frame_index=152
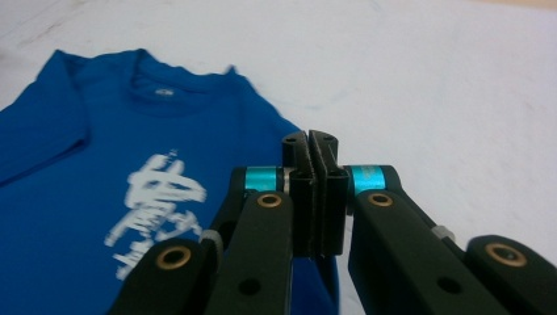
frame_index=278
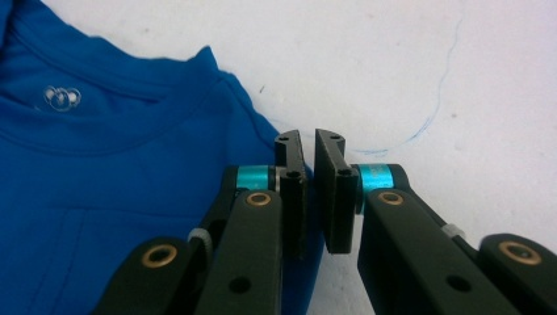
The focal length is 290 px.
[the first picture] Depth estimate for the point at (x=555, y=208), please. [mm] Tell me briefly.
About 170mm.
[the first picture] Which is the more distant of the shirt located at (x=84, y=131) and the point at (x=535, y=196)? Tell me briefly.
I'd go with the shirt located at (x=84, y=131).
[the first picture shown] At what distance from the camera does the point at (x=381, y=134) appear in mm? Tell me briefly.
216mm.
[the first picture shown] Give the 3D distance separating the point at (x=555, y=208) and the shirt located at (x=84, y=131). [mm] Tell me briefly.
Estimated: 352mm.
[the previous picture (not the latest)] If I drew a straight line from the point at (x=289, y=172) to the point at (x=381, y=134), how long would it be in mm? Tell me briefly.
Estimated: 148mm.
